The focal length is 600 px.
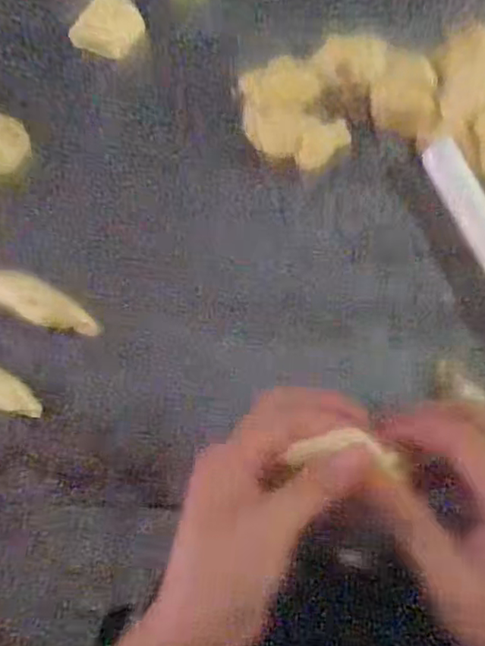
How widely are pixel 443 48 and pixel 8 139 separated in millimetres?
320

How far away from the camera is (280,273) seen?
1.525ft

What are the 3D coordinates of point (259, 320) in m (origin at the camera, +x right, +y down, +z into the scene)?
(0.015, -0.001, 0.460)

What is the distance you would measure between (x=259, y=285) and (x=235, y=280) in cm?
1.9

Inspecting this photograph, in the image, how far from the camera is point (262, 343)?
457mm

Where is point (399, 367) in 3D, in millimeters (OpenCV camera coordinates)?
(118, 33, 435)

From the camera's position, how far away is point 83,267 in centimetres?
44.7

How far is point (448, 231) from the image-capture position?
44.0cm

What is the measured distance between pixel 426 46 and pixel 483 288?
18.3cm

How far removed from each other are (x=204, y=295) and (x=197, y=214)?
61 mm

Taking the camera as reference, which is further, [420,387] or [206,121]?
[206,121]

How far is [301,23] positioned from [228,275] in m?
0.191

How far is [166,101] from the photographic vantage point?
0.468 meters

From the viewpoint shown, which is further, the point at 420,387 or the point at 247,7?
the point at 247,7

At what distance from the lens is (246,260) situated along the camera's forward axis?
466 mm

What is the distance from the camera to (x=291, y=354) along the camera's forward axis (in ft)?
1.493

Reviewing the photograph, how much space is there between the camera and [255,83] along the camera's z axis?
46.4 centimetres

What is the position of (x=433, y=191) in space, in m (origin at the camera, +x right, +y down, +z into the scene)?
(0.142, -0.096, 0.444)

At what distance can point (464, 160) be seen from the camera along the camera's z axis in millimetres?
437

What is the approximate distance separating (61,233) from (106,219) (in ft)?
0.110
